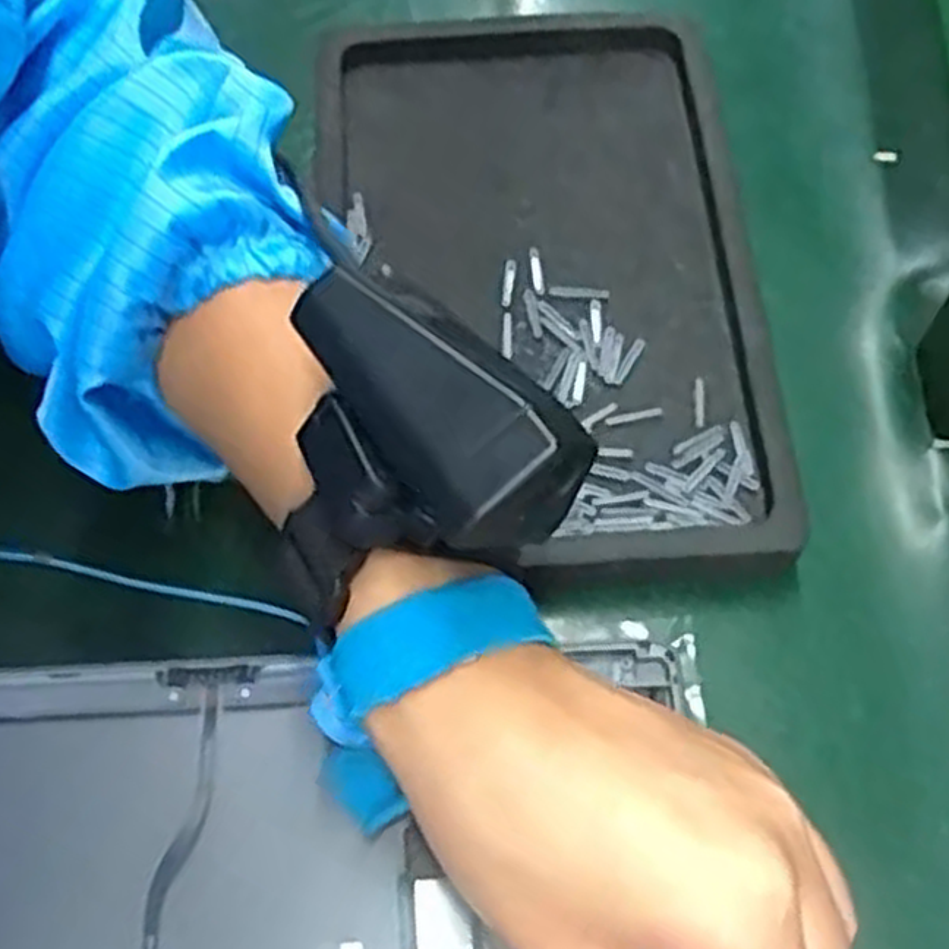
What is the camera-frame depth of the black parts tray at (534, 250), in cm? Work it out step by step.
Edge pixels: (485, 20), (614, 577)
True size parallel to the image plane ≈ 20.8 cm
Size in pixels = √((614 - 485)² + (577 - 20)²) = 572 px
Focal length ≈ 1050 px
Depth = focal length × true size / size in pixels = 1050 × 20.8 / 572 = 38.2 cm
